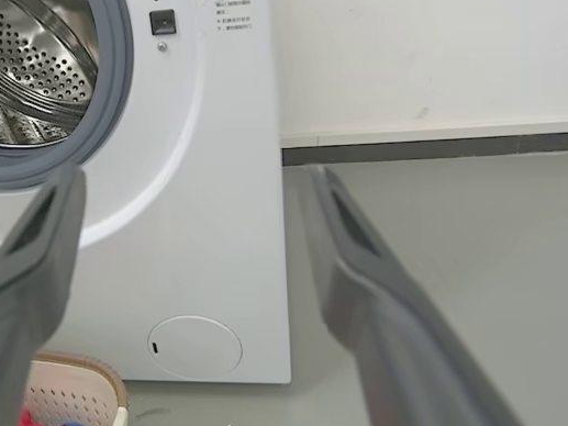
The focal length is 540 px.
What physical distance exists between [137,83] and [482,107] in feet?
2.775

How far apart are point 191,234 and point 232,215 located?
50mm

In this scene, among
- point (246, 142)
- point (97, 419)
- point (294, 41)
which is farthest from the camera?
point (294, 41)

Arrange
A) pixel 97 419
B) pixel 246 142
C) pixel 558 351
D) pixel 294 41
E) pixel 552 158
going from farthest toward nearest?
pixel 552 158, pixel 294 41, pixel 558 351, pixel 97 419, pixel 246 142

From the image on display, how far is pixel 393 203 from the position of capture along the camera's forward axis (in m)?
1.076

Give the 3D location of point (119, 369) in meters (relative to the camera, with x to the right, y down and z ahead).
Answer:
(-0.210, 0.199, 0.688)

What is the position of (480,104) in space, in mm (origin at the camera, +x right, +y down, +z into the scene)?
(384, -218, 1143)

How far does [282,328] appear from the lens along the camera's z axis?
0.648 meters

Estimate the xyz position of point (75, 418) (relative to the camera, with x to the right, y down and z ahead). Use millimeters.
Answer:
(-235, 234, 606)

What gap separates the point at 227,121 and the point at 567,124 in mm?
909

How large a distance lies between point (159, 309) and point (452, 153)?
31.07 inches

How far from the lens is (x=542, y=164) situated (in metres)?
1.170

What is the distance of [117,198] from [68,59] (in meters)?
0.413

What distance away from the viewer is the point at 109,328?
645 millimetres

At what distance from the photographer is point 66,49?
82.2 cm

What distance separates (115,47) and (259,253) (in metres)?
0.257

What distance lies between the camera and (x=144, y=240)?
1.871 ft

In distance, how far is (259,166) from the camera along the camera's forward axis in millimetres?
522

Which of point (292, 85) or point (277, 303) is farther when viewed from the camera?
point (292, 85)

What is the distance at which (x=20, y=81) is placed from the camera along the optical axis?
848 millimetres

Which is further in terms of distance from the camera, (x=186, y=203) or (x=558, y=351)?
(x=558, y=351)

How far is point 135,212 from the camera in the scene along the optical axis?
551 millimetres
